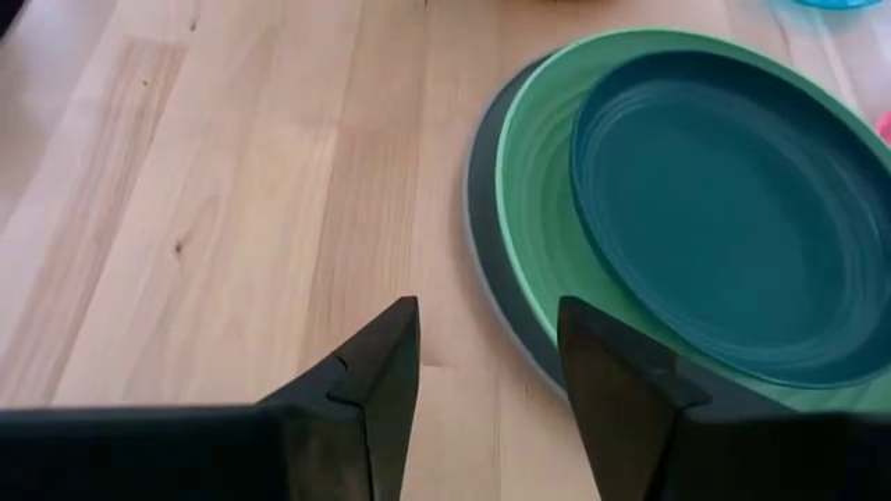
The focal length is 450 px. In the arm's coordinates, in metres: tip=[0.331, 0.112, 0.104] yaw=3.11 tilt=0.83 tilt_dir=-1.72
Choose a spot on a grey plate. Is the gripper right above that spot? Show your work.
Grey plate: pixel (485, 221)
Where the gripper would land: (438, 397)
Offset right in the image ≈ 0.018 m
Offset up in the image ≈ 0.075 m
Image right, in the arm's axes = (cos(yaw), sin(yaw)) = (cos(3.11), sin(3.11)) = (-1.000, 0.032)
Image up, in the arm's axes = (-sin(yaw), cos(yaw)) = (-0.032, -1.000)
Move = offset right × image right + offset up × image up = 0.018 × (-1.000, 0.032) + 0.075 × (-0.032, -1.000) = (-0.020, -0.074) m
Target = tip + move = (0.331, 0.112) + (-0.020, -0.074) = (0.311, 0.038) m
Length of the move = √((-0.020)² + (-0.074)²) = 0.077 m
Lined up (within 0.02 m)? 0.077 ≥ 0.02, so no
